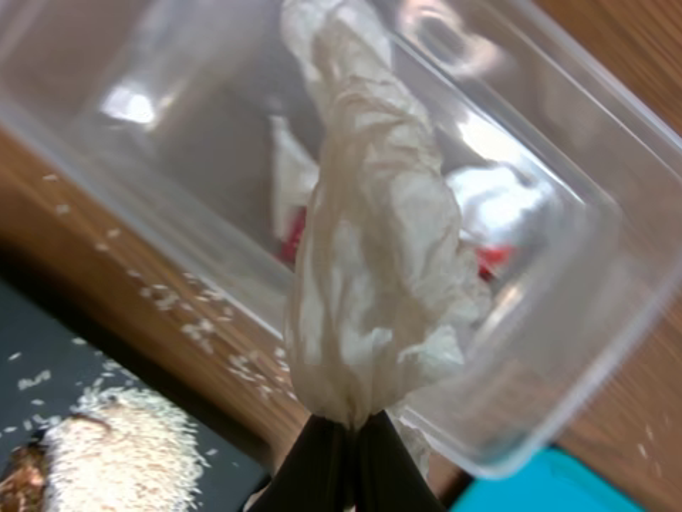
[INFO] distance from camera to the point at 591,246 (centimeters): 30.8
[INFO] spatial distance the point at 547,299 to the point at 60,306 (centimeters): 32.8
[INFO] distance camera to the point at 94,406 (centimeters): 31.1
[INFO] 3D dist the point at 94,406 to the point at 159,455 (centimeters): 5.5
[INFO] straight-line distance the point at 610,441 to the point at 591,246 (centimeters): 14.5
